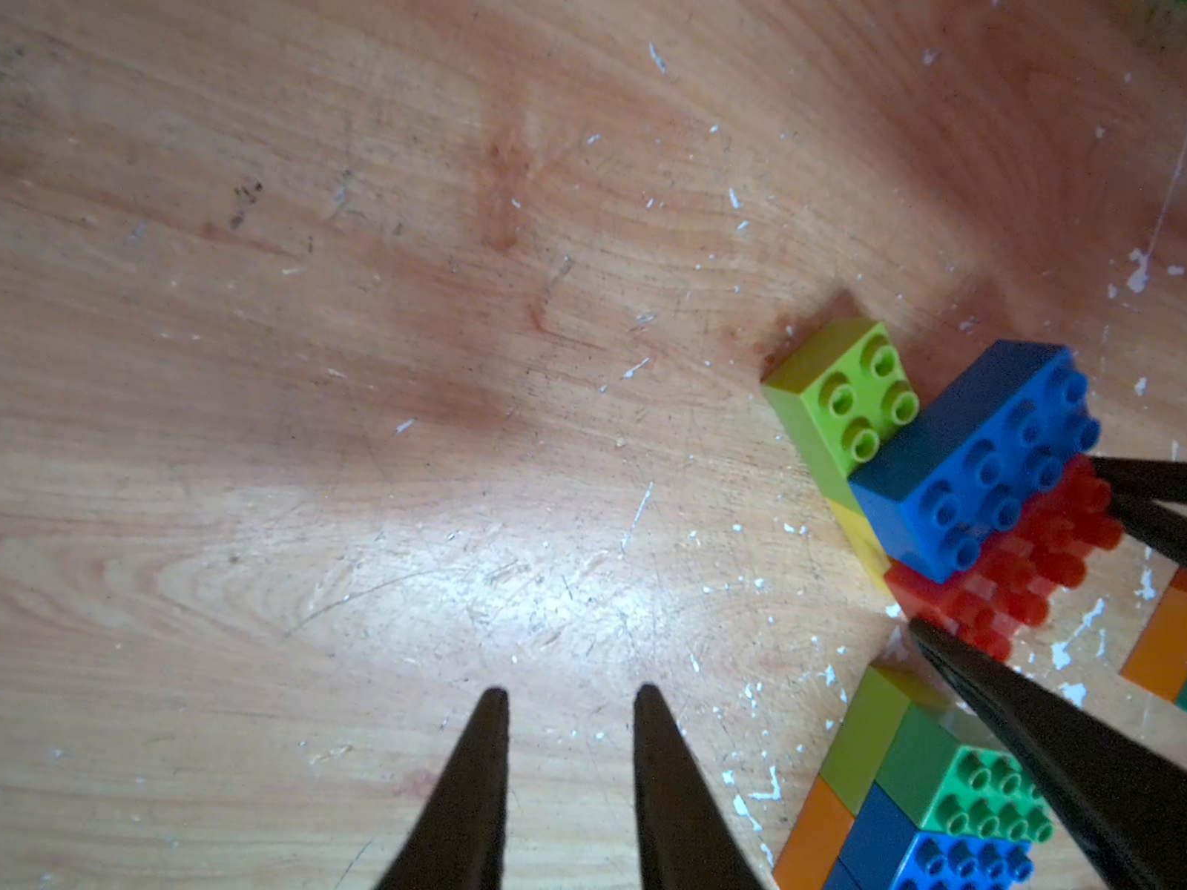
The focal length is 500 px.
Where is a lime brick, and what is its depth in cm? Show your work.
Pixel: (886, 693)
Opposite edges: (827, 783), (915, 677)
Size in pixels = sqrt((915 - 827)^2 + (783 - 677)^2) = 138 px
True size: about 5.2 cm
Depth = focal length * true size / size in pixels = 500 * 5.2 / 138 = 18.8 cm
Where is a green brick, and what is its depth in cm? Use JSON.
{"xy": [950, 776], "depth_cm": 16.5}
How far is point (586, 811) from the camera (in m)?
0.176
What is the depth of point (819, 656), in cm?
18.9
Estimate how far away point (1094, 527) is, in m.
0.153
